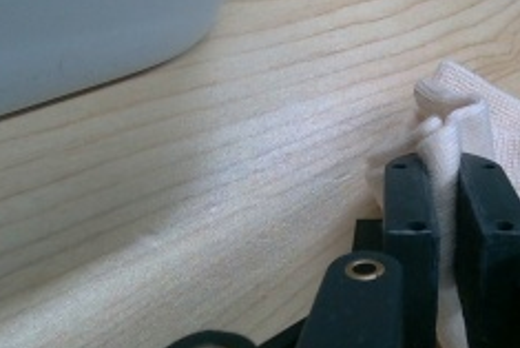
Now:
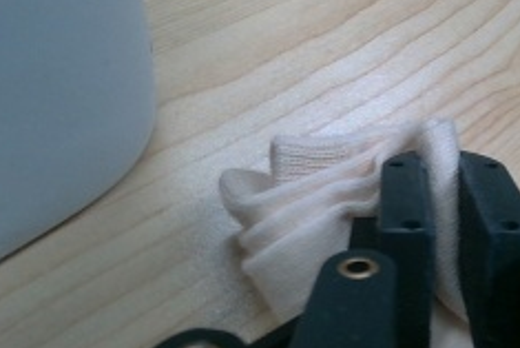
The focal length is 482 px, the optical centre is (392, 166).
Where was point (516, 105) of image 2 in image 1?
[498, 69]
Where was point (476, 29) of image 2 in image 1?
[473, 5]
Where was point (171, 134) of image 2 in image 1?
[223, 28]
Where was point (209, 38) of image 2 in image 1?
out of view
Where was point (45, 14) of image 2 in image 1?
out of view
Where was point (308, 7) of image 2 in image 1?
out of view
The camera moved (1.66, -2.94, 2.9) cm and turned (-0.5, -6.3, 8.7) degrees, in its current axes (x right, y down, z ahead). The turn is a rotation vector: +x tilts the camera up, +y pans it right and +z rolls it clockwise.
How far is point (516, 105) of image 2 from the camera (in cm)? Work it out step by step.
In image 1: (498, 69)
Lens distortion: small
With the camera's turn undone = (498, 69) rotated by (0.5, 6.3, -8.7) degrees = (538, 42)
Disparity in y = 42 - 105 = -63 px
Pixels from centre = 42 - 166 = -124 px
Depth = (focal length * move down - pixels from centre * move ahead) / disparity = (482 * (-2.94) - (-124) * 2.9) / (-63) = (-1417.08 - (-359.6)) / (-63) = -1057.48 / (-63) = 16.8 cm
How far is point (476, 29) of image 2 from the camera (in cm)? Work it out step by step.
In image 1: (473, 5)
Lens distortion: small
With the camera's turn undone = (473, 5) rotated by (0.5, 6.3, -8.7) degrees = (502, -18)
Disparity in y = -18 - 29 = -47 px
Pixels from centre = -18 - 166 = -184 px
Depth = (focal length * move down - pixels from centre * move ahead) / disparity = (482 * (-2.94) - (-184) * 2.9) / (-47) = (-1417.08 - (-533.6)) / (-47) = -883.48 / (-47) = 18.8 cm
